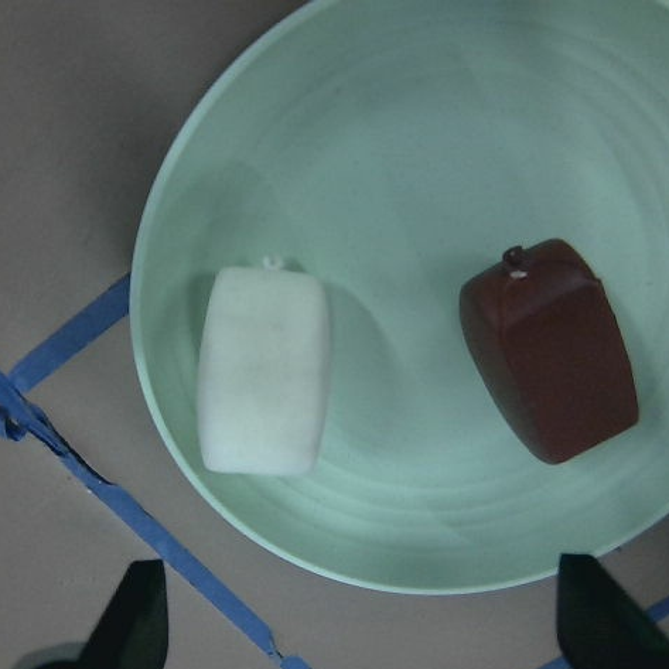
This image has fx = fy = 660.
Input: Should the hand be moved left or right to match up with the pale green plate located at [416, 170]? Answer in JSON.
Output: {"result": "right"}
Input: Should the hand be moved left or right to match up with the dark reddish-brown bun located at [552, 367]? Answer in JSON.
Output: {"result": "right"}
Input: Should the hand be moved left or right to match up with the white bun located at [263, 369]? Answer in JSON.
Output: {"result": "left"}
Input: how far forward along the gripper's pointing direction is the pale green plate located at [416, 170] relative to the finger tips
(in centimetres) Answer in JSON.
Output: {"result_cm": 5.0}
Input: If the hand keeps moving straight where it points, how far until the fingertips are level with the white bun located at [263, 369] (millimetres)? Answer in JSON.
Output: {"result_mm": 24}
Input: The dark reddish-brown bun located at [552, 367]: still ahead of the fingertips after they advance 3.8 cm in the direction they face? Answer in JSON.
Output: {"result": false}
